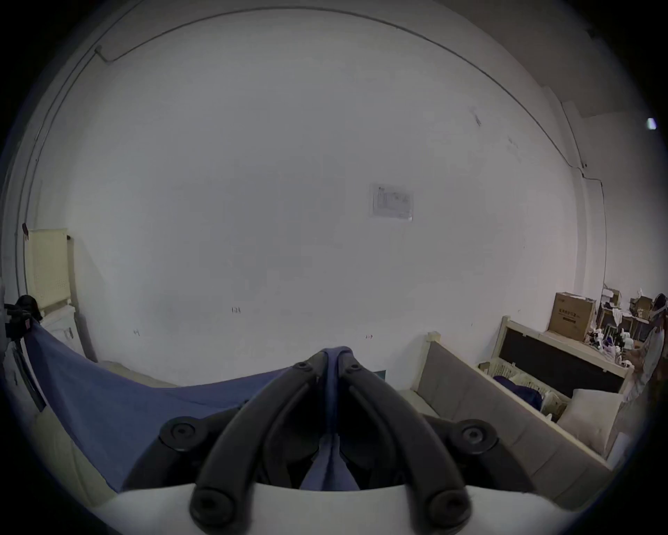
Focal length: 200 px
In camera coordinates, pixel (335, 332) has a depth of 0.86m.
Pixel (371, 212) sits 0.83m from the camera.
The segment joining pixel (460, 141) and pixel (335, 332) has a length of 1.32m.
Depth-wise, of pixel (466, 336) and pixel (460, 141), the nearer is pixel (460, 141).
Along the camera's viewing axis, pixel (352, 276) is 0.85m out.
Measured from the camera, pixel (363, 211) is 0.82m away.
